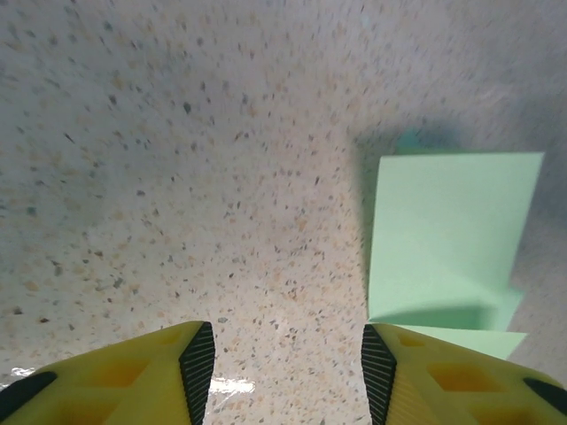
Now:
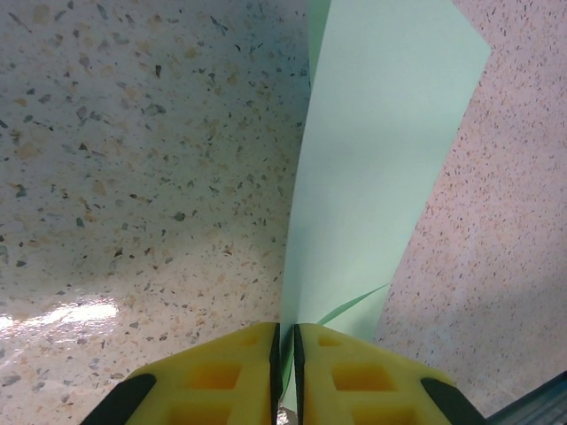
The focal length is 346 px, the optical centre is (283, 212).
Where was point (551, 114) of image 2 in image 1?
out of view
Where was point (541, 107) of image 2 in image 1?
out of view
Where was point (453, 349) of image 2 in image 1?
hidden
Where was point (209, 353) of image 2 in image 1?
on the gripper
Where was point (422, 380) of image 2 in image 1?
on the gripper
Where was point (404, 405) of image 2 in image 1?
on the gripper
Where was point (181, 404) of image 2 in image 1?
on the gripper
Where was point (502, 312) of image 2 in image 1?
out of view
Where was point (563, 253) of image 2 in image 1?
out of view
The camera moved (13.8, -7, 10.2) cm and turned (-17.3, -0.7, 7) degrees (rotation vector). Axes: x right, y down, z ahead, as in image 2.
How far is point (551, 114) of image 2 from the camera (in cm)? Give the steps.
In image 1: out of view, so can't triangulate
Estimated depth ≈ 26.2 cm
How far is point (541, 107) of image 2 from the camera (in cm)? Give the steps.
In image 1: out of view, so can't triangulate
Estimated depth ≈ 25.0 cm
